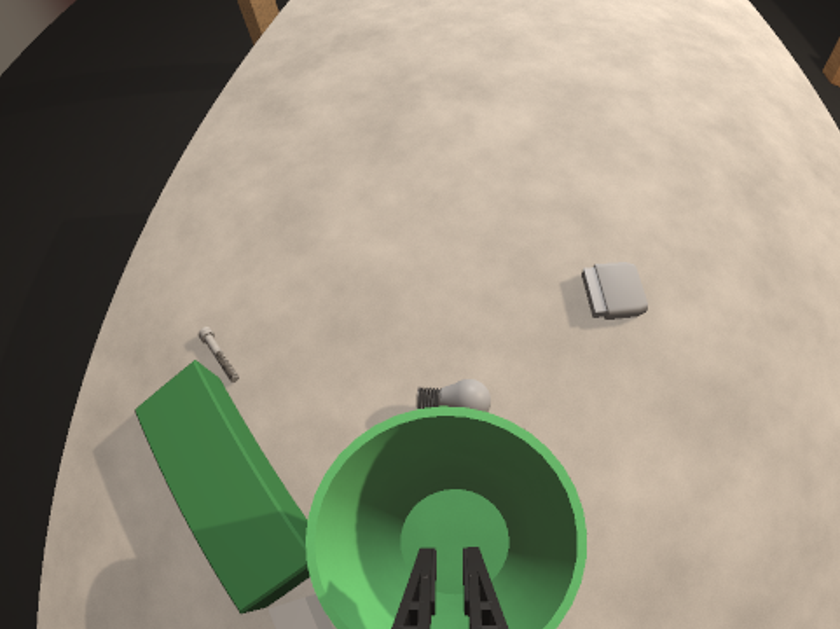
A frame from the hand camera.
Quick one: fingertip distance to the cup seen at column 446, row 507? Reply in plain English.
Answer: The gap from the gripper tips to the cup seen at column 446, row 507 is around 0.104 metres.
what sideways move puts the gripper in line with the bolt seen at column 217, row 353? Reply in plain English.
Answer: Lining my fingers up with the bolt seen at column 217, row 353 takes a sideways move of 0.138 metres left.
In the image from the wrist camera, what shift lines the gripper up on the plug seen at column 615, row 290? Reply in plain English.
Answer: Getting the TCP in line with the plug seen at column 615, row 290 takes 0.097 metres right and 0.031 metres up.
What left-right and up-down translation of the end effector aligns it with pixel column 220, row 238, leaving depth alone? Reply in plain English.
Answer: Before approaching pixel column 220, row 238, the arm must first move 0.163 metres left and 0.054 metres up.
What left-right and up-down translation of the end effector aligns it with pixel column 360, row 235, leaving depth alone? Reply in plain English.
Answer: The lateral and vertical move bringing the gripper in line with pixel column 360, row 235 is 0.057 metres left and 0.054 metres up.
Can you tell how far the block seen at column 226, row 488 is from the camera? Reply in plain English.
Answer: From where the picture was taken, the block seen at column 226, row 488 is about 0.201 metres away.
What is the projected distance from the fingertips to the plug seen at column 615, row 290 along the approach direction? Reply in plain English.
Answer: Along the tool axis, the plug seen at column 615, row 290 sits beyond the tool tip by 0.162 metres.
